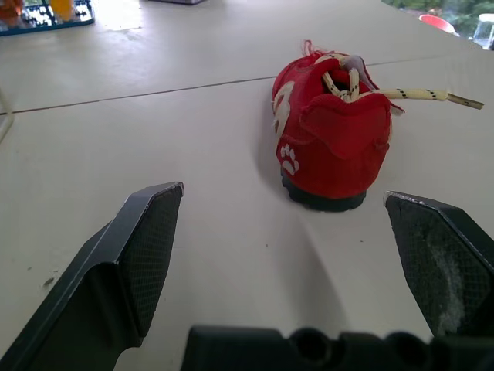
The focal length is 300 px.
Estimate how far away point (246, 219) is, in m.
0.150
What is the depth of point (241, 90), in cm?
24.1
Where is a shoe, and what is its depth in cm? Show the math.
Pixel: (332, 112)
Opposite edges: (333, 210), (379, 90)
Size in the image = √((379 − 333)² + (210 − 90)²) = 129 px
Real size ≈ 6.1 cm
Depth = focal length × real size ÷ size in the image = 300 × 6.1 ÷ 129 = 14.2 cm
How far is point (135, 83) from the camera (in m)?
0.269
